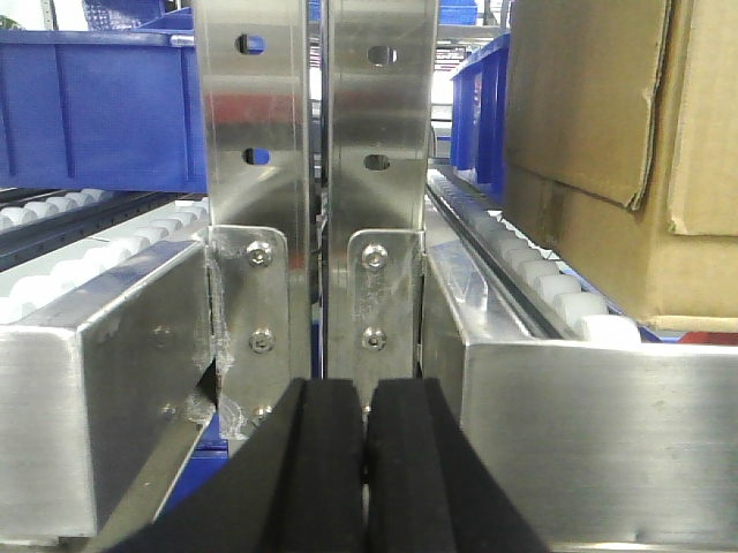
1. What depth does the camera see pixel (x=558, y=463) at?
Approximately 175 mm.
2. How much distance separates the camera from pixel (x=150, y=202)?
Approximately 891 mm.
3. please estimate depth for pixel (x=670, y=516)
Approximately 179 mm.
